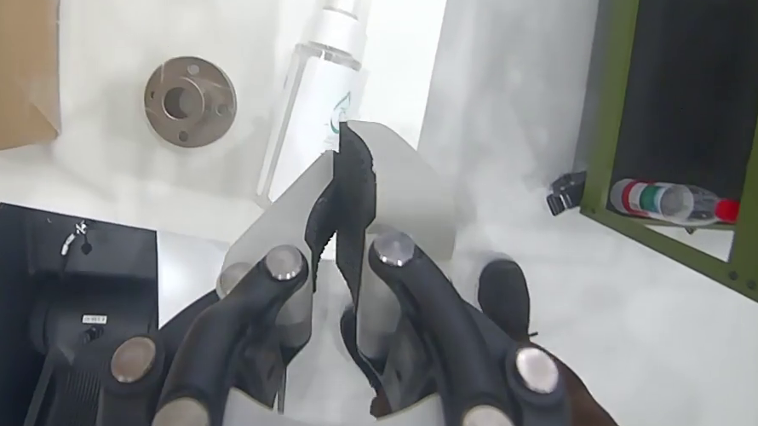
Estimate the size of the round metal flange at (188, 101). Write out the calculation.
Real span ≈ 5.4 cm
Edges: (144, 101), (236, 101)
Span in pixels = 236 − 144 = 92 px
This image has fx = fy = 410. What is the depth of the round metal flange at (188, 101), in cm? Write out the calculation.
Depth = focal length × real span ÷ span in pixels = 410 × 5.4 ÷ 92 = 24.1 cm
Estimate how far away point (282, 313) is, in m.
0.08
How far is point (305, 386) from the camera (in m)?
0.93
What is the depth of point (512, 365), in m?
0.07
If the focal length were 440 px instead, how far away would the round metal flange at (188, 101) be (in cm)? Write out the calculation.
Depth = focal length × real span ÷ span in pixels = 440 × 5.4 ÷ 92 = 25.8 cm
